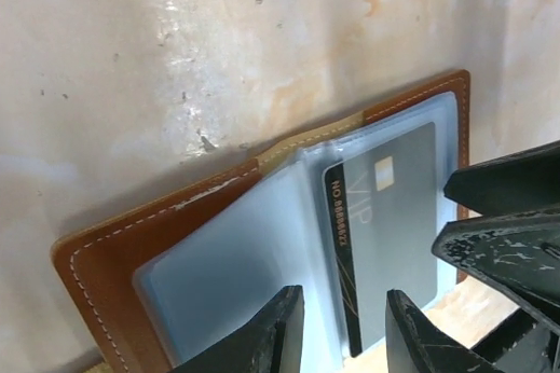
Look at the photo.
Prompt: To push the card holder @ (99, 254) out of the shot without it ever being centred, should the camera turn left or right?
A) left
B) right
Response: B

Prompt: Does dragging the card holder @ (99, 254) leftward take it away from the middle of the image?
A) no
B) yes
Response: B

